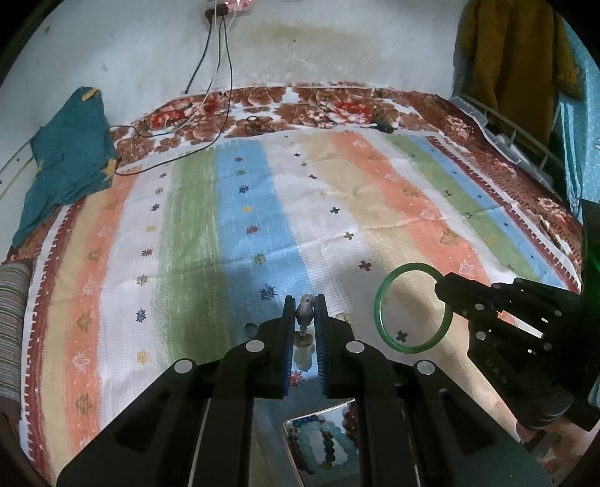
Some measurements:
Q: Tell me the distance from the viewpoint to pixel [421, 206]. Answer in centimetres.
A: 42.6 cm
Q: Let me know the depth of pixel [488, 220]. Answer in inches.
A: 16.9 in
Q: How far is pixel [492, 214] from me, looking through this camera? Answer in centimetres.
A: 44.8 cm
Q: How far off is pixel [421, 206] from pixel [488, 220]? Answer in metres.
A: 0.209 m
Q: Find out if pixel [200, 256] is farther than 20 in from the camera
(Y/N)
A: N
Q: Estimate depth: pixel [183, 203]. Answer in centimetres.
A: 39.9 cm
